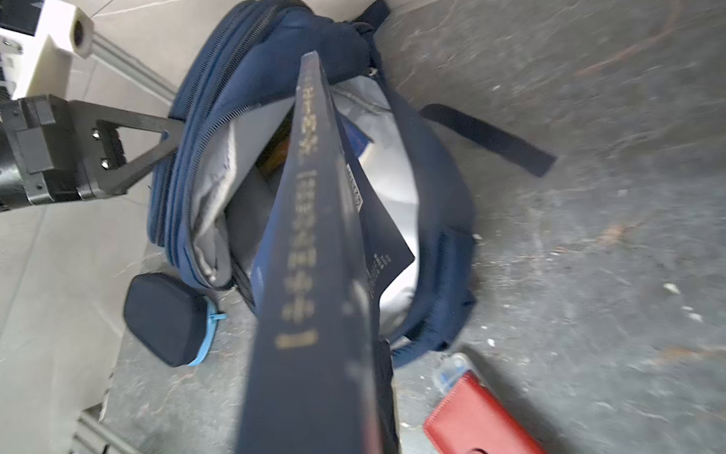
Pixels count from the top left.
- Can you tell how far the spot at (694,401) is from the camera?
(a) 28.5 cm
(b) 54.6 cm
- (a) 28.5 cm
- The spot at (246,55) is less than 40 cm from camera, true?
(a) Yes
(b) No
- (a) Yes
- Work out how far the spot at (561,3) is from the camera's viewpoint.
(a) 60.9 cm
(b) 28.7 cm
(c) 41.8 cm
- (c) 41.8 cm
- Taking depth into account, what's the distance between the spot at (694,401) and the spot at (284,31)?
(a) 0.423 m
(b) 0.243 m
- (a) 0.423 m
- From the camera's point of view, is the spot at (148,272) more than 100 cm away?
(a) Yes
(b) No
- (b) No
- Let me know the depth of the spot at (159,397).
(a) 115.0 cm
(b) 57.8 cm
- (b) 57.8 cm
